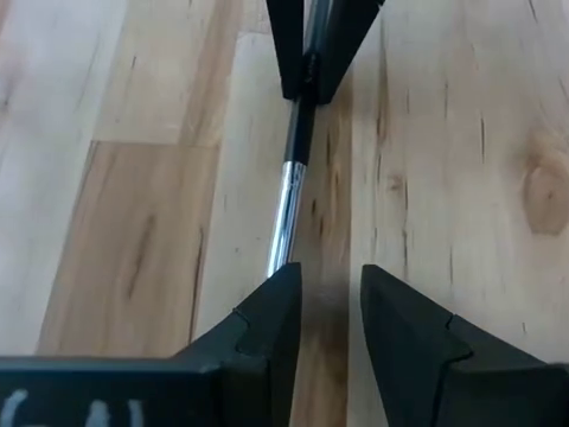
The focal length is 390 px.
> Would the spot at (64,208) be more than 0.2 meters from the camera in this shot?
No.
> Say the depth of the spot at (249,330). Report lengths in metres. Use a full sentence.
The depth of the spot at (249,330) is 0.066 meters.
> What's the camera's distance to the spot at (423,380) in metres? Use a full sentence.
The distance between the camera and the spot at (423,380) comes out to 0.066 meters.
